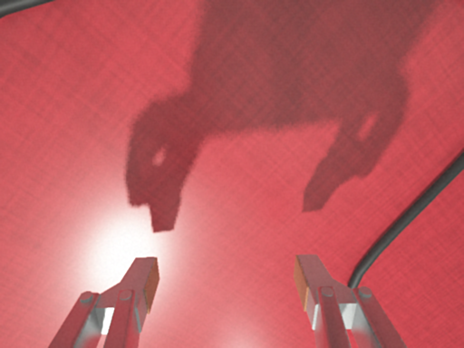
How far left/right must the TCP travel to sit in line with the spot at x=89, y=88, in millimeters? 58 millimeters to the left
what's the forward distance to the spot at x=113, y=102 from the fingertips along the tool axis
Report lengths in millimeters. 17 millimeters
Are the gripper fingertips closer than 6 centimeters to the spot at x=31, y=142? No
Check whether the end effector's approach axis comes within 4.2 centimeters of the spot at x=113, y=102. No
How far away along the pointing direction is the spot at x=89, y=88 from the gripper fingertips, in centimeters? 1.6 centimeters
